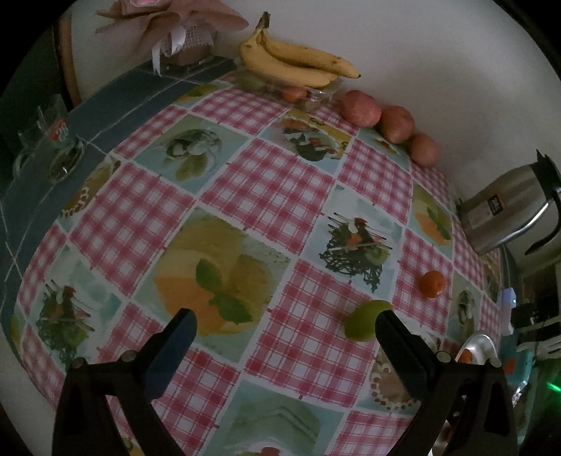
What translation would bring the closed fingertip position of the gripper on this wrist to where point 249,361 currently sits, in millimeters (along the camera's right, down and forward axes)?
(-31, 67, 38)

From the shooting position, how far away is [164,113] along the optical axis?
24.9 centimetres

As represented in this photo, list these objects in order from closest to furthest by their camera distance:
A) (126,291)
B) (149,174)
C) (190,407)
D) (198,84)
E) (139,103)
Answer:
(190,407)
(126,291)
(149,174)
(139,103)
(198,84)

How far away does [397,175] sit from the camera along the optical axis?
1.024 ft

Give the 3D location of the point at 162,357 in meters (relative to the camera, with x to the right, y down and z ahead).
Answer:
(-0.048, 0.044, 0.066)

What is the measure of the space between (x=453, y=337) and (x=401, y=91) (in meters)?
0.45

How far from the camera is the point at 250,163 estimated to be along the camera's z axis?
0.25 metres

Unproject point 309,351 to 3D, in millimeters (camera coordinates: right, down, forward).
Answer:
(24, 99, 186)

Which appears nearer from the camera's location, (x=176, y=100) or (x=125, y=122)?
(x=125, y=122)

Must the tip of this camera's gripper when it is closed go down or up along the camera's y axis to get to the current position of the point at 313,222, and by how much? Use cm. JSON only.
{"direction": "up", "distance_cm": 6.2}

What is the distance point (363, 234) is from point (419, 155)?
251mm

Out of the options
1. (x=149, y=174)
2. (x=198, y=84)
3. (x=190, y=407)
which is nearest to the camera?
(x=190, y=407)

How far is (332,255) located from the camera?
229 millimetres

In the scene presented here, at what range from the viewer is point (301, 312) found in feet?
0.65

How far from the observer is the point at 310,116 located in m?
0.32

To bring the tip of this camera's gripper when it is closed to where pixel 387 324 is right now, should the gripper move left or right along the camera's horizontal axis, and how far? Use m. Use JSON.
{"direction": "right", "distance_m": 0.050}

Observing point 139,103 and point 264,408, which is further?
point 139,103

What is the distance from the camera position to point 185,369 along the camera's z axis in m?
0.15

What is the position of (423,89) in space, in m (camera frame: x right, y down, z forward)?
(0.274, -0.308, 0.270)

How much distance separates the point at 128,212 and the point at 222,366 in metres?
0.18

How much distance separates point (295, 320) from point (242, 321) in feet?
0.16

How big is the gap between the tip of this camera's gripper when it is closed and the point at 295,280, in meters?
0.08

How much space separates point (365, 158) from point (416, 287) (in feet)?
0.69

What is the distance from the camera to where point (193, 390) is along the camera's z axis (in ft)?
0.47

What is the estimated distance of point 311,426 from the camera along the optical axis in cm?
15.4

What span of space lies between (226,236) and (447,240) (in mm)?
350
